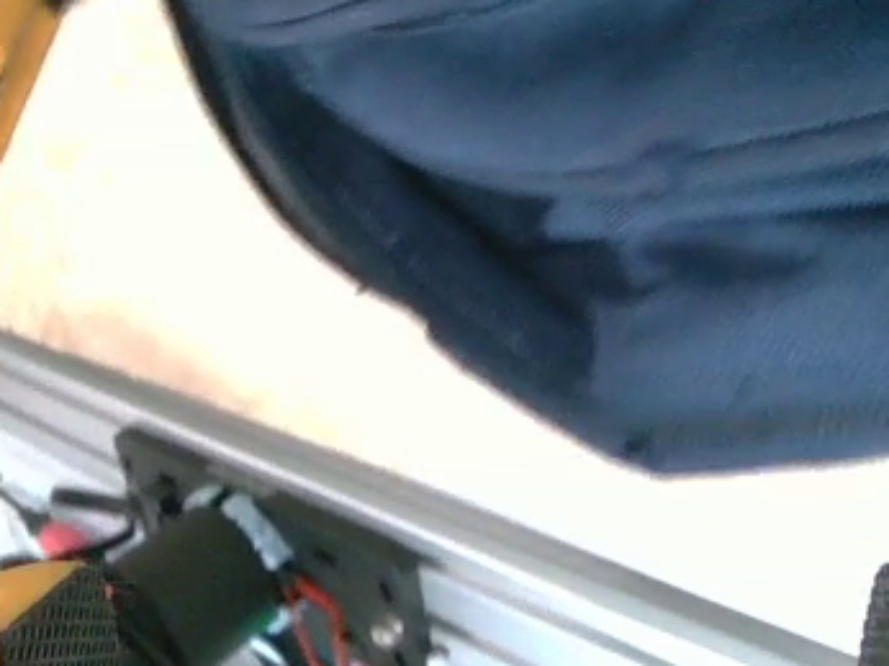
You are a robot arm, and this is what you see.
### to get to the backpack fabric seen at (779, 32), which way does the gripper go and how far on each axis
4.4 cm right, then 3.5 cm up, then 8.7 cm forward.

